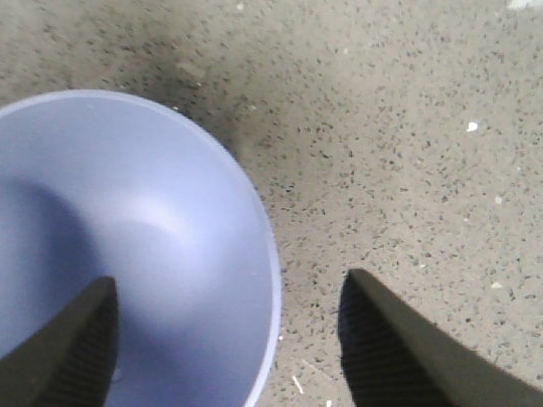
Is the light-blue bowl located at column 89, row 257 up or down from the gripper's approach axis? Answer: down
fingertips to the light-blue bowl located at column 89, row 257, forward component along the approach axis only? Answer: 11.6 centimeters
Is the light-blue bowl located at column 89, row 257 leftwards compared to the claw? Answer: yep
